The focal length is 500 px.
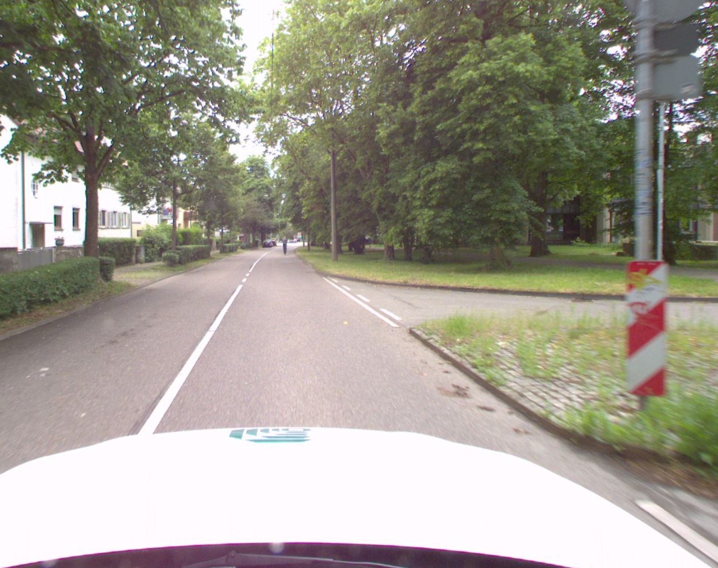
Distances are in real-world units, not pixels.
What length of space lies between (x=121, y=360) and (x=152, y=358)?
15.8 inches

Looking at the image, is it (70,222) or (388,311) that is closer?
(388,311)

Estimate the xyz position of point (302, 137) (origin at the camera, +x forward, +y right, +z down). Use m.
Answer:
(46.41, -5.52, -13.61)

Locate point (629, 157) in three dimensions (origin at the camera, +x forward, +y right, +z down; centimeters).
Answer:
(2574, 1219, -593)

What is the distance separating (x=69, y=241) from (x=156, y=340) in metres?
23.1

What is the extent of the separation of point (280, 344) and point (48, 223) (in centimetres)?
2138

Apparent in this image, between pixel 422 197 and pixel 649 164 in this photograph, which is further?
pixel 649 164

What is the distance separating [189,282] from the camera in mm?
17812

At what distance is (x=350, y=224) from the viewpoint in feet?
120

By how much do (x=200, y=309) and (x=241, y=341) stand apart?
12.8 feet

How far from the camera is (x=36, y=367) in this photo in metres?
5.68

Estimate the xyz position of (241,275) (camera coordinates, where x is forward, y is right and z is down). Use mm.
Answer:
(21550, -5276, -360)

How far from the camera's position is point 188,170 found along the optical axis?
23.8 m

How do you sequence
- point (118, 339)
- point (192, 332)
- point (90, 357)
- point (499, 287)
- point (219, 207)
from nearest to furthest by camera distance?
point (90, 357) → point (118, 339) → point (192, 332) → point (499, 287) → point (219, 207)

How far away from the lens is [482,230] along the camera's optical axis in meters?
18.9

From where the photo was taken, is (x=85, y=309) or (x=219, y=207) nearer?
(x=85, y=309)

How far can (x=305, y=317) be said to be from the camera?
986cm

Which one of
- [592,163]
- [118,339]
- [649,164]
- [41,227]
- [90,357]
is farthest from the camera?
[41,227]

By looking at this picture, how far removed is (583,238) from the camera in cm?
4412

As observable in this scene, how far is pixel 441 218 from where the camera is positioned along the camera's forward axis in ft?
62.4

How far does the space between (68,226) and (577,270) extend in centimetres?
2502

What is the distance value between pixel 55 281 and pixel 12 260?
7.68 metres

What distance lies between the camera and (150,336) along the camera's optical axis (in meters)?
7.67
